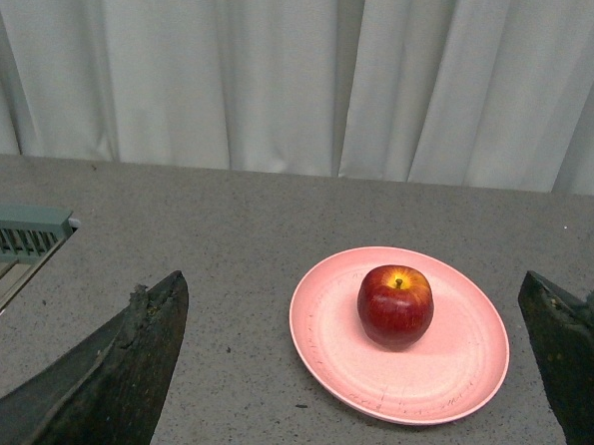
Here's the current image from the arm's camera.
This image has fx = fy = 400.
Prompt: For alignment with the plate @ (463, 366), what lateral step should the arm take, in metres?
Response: About 0.142 m right, I think.

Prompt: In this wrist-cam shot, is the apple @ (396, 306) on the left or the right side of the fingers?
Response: The apple @ (396, 306)? right.

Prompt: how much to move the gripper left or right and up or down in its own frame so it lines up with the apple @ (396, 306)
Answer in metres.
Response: Shift 0.070 m right and 0.201 m down.

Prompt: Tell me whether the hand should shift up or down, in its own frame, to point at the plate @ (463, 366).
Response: Move the gripper down.

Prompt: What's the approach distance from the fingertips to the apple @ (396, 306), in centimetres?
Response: It's 20.3 cm.

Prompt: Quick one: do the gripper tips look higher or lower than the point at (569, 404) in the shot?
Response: In the shot, the gripper tips appear higher than the point at (569, 404).

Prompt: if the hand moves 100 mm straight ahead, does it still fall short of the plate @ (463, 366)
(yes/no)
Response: yes

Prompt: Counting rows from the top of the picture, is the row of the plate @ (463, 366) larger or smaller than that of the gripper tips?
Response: The row number is larger for the plate @ (463, 366).

